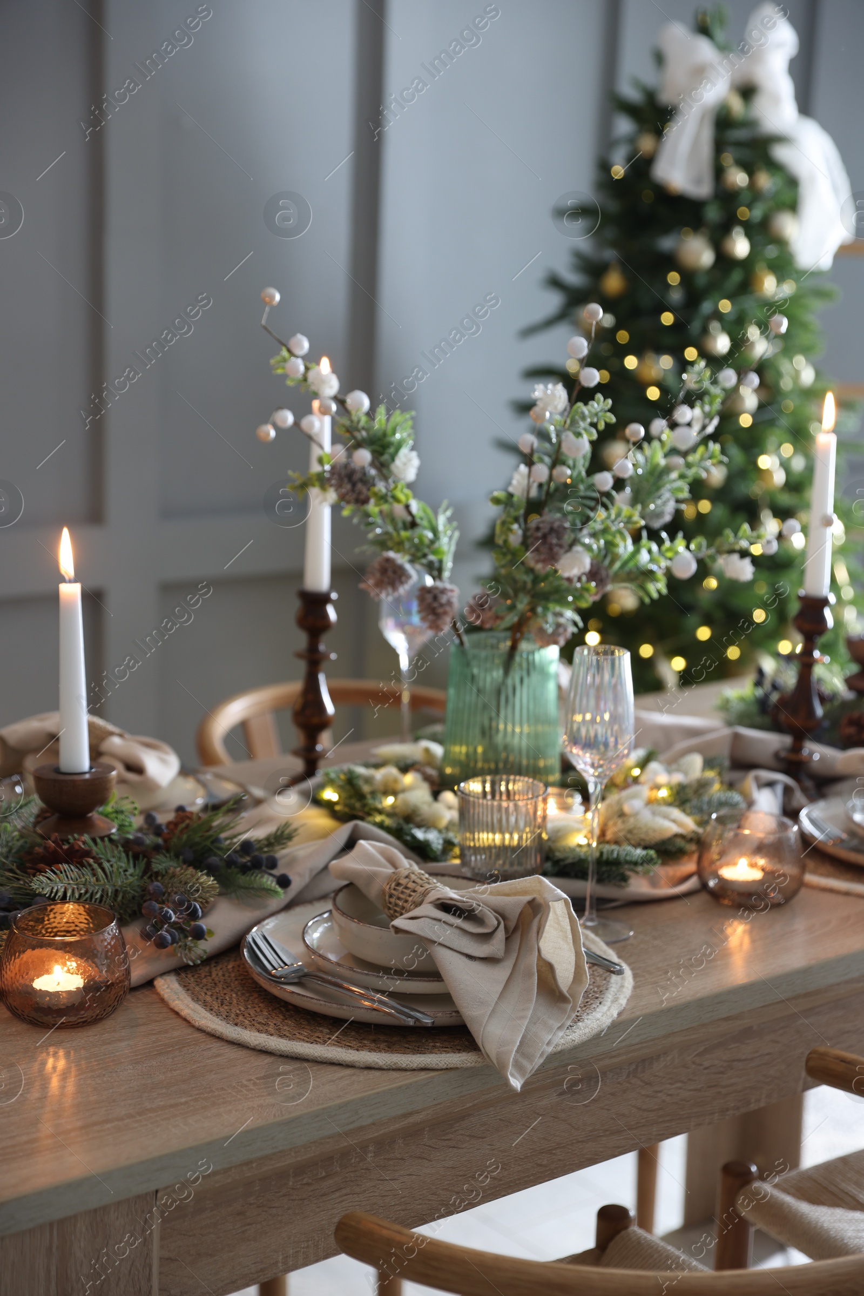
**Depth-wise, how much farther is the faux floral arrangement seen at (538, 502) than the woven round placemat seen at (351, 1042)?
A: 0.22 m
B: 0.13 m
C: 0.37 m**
C

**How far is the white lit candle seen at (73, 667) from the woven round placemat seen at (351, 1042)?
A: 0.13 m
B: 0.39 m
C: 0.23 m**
B

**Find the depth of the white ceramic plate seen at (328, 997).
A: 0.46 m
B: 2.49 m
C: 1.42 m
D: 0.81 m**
C

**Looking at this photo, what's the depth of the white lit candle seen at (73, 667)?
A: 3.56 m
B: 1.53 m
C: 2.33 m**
B

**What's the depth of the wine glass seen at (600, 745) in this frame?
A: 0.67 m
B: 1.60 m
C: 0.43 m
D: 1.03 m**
B

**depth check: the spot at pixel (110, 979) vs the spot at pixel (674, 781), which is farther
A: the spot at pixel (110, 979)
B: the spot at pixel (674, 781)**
B

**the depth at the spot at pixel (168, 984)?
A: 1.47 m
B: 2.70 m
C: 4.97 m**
A

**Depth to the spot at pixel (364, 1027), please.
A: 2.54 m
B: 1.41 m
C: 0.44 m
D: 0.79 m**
B

